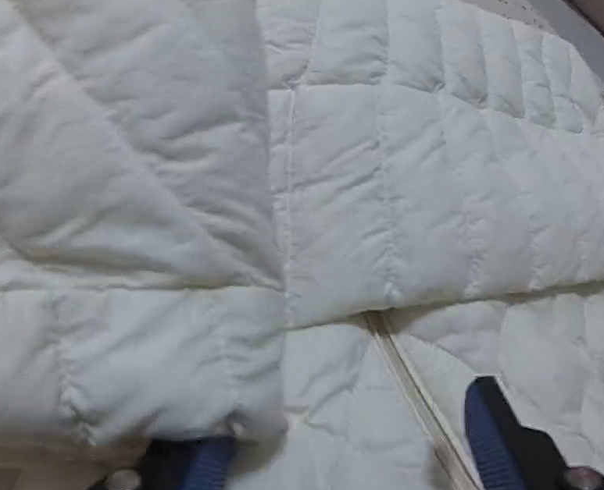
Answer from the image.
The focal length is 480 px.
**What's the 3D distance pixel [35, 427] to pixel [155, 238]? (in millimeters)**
43 mm

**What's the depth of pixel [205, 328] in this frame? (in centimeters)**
9.1 cm

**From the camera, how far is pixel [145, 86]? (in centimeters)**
9.2 cm

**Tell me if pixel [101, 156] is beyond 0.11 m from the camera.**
No

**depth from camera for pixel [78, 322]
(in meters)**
0.081 m

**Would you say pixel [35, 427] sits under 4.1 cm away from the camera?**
No

